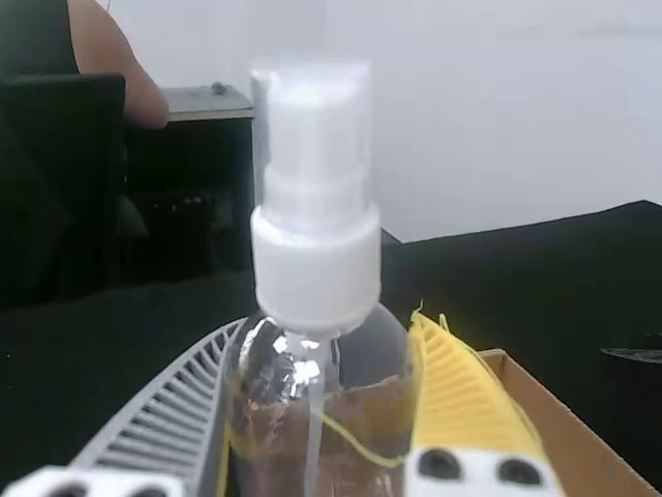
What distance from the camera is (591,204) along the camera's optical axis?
78.3cm

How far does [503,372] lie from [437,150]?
36.10 inches

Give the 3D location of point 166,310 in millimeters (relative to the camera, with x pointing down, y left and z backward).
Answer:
(58, 131, -406)

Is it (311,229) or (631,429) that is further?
(631,429)

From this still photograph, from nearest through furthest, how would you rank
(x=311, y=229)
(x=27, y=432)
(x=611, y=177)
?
(x=311, y=229) → (x=27, y=432) → (x=611, y=177)

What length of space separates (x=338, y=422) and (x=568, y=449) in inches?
7.62

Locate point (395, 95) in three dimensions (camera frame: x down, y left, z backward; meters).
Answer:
(-0.381, -0.199, -1.224)

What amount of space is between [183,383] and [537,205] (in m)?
0.899

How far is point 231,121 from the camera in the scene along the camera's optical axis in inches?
61.87

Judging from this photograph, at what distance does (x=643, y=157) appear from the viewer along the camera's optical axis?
2.289 ft

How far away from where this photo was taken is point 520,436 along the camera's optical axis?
0.084m

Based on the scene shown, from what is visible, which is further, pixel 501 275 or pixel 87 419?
pixel 501 275

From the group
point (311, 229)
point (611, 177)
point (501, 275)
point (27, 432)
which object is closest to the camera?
point (311, 229)

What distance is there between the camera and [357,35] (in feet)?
4.382

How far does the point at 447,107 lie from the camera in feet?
3.472

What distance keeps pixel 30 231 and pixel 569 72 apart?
83.1 centimetres

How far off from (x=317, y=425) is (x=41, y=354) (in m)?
0.336

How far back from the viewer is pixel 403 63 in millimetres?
1176

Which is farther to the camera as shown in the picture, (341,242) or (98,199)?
(98,199)

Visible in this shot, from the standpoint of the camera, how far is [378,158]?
1336 mm

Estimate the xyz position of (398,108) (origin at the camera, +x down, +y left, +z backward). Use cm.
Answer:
(-34.8, -20.6, -121.8)

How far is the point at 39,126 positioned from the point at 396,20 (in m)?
0.928

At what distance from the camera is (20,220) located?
1.724 feet
